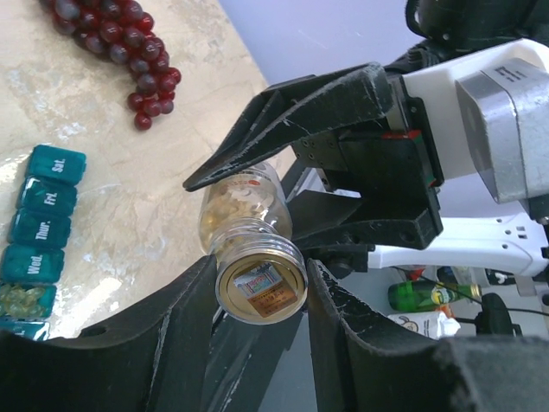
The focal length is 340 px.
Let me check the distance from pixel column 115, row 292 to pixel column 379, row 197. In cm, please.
Roughly 26.9 centimetres in a straight line.

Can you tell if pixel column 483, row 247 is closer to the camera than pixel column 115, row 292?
no

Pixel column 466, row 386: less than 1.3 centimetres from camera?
no

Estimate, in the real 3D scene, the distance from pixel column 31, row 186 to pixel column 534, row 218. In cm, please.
Looks like 33.9 centimetres.

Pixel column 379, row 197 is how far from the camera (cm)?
Somewhere near 19.8 centimetres.

